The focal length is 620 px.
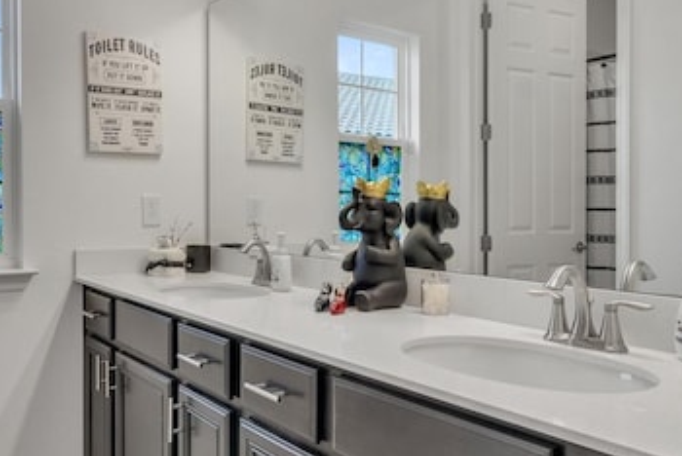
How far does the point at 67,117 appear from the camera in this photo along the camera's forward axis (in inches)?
88.2

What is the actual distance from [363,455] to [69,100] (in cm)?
180

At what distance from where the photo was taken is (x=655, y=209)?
1.37 m

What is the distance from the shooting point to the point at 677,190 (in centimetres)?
134

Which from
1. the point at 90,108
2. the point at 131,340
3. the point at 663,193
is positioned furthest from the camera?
the point at 90,108

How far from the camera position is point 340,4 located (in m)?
2.09

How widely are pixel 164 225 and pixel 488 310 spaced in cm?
144

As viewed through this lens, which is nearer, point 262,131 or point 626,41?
point 626,41

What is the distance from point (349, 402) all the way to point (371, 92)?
3.68 feet

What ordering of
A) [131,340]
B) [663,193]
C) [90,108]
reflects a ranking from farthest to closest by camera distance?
[90,108], [131,340], [663,193]

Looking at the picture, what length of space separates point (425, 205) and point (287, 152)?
753mm

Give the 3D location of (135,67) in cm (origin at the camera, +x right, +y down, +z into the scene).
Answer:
(-84, -66, 240)

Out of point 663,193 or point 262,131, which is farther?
point 262,131

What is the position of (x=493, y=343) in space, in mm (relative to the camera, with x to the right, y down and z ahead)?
(315, 247, 1392)

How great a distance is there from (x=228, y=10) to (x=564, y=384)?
1.97m

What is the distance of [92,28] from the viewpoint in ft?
7.55

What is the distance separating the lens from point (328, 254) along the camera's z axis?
2.14 metres

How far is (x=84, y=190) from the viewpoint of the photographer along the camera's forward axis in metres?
2.29

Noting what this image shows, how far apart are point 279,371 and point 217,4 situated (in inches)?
72.8

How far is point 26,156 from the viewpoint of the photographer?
2.13m

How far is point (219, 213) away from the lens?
2.60 metres

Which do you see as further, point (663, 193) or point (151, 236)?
point (151, 236)

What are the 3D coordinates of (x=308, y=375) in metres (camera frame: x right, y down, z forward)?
(-0.07, 0.29, 1.24)
